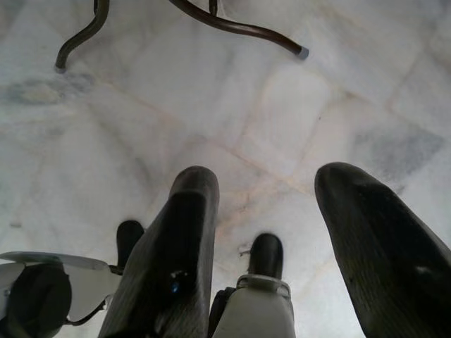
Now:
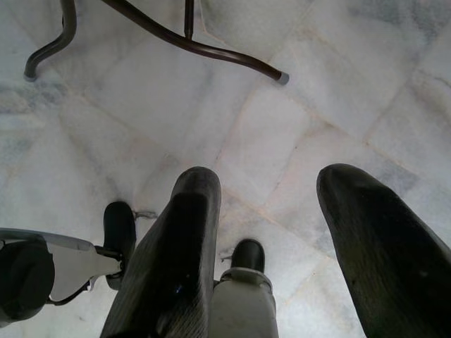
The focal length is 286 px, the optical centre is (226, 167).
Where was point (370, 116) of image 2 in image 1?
[391, 83]
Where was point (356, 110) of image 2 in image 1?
[376, 79]
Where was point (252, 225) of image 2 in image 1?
[281, 196]
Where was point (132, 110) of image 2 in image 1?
[158, 93]
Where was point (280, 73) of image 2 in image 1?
[301, 48]
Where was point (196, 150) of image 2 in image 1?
[222, 127]
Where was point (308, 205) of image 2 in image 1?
hidden
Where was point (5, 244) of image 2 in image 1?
moved
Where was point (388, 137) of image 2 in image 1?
[411, 102]
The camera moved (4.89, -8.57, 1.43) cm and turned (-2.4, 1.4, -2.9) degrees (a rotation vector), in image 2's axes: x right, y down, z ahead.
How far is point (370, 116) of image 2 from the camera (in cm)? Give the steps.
In image 1: (391, 83)
Lens distortion: small
Without the rotation = (391, 83) rotated by (2.4, -1.4, 2.9) degrees = (388, 79)
Disparity in y = 79 − 116 = -37 px
Pixels from centre = 79 − 167 = -88 px
Depth = (focal length × move down − pixels from centre × move ahead) / disparity = (286 × (-8.57) − (-88) × 1.43) / (-37) = (-2451.02 − (-125.84)) / (-37) = -2325.18 / (-37) = 62.8 cm
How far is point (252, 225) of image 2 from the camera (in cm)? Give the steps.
In image 1: (281, 196)
Lens distortion: small
Without the rotation = (281, 196) rotated by (2.4, -1.4, 2.9) degrees = (272, 186)
Disparity in y = 186 − 225 = -39 px
Pixels from centre = 186 − 167 = 19 px
Depth = (focal length × move down − pixels from centre × move ahead) / disparity = (286 × (-8.57) − 19 × 1.43) / (-39) = (-2451.02 − 27.17) / (-39) = -2478.19 / (-39) = 63.5 cm
